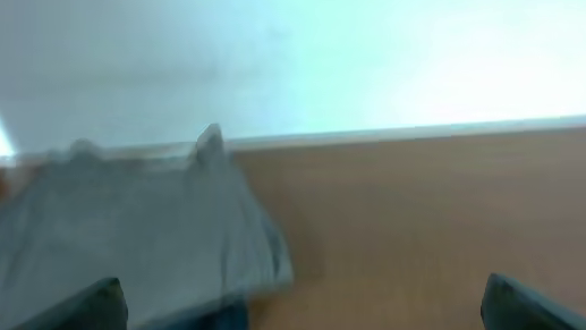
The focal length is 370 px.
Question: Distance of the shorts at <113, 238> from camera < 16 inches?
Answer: Yes.

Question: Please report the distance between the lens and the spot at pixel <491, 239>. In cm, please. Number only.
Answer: 39.2

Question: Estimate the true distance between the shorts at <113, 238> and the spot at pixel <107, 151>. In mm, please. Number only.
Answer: 404

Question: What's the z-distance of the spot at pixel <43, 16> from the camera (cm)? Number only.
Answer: 55.3

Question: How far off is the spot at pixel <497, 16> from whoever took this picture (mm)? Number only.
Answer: 538

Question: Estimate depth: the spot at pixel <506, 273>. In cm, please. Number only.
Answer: 34.9

